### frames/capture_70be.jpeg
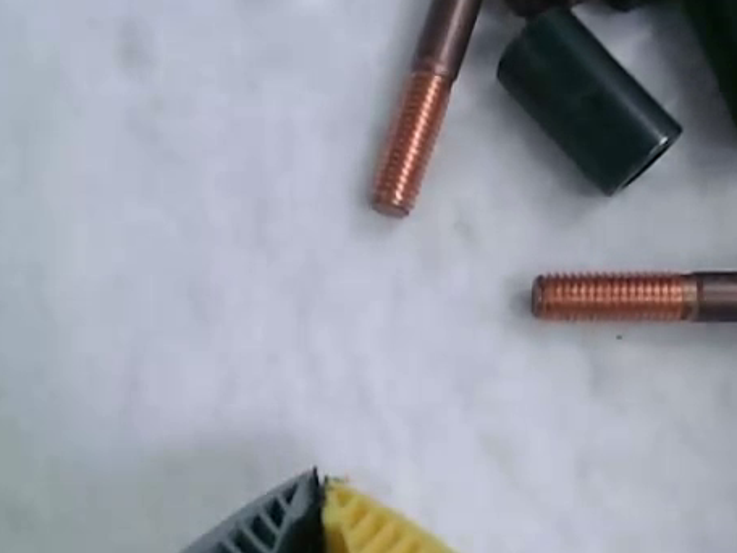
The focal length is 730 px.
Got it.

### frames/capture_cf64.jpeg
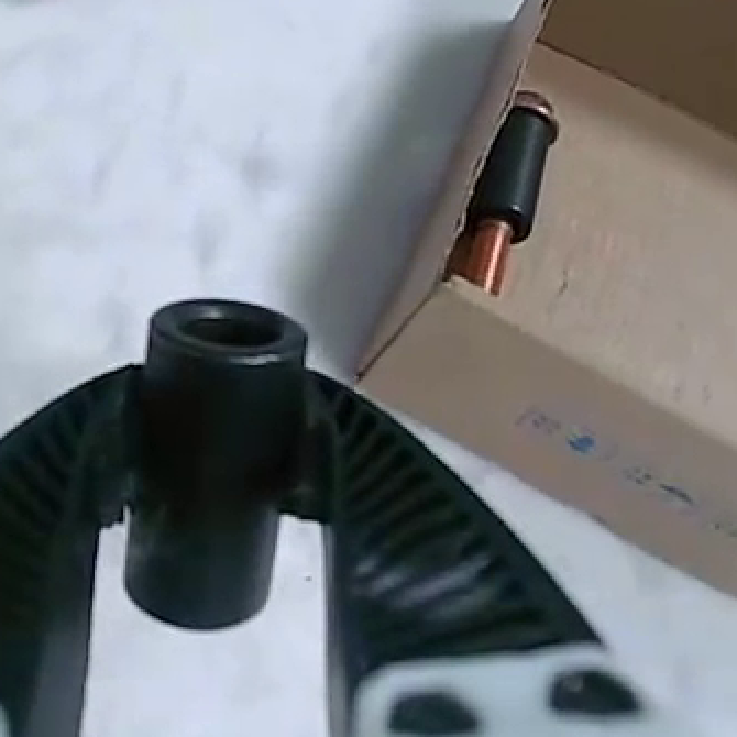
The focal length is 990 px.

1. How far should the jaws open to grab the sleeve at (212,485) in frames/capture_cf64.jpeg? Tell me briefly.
Looks like 0.8 in.
